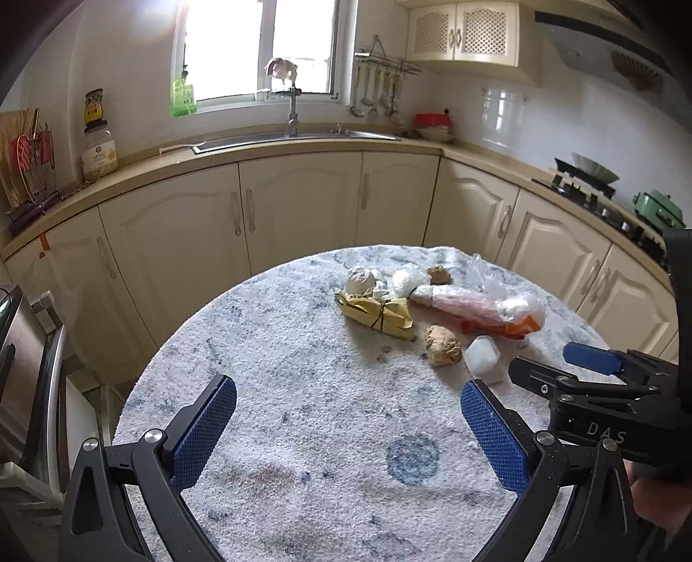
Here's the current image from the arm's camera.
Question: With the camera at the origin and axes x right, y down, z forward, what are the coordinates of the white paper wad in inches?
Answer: (0.5, -0.9, 10.2)

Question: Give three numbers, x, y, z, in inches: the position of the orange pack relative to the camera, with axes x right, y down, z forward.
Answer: (5.0, 0.1, 9.3)

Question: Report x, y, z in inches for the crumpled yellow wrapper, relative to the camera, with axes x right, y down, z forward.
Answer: (1.0, 0.3, 9.5)

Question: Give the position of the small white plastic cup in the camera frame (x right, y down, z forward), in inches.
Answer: (4.4, 1.7, 8.1)

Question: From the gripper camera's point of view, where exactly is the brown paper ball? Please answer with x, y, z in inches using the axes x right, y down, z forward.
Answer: (3.0, 1.3, 8.4)

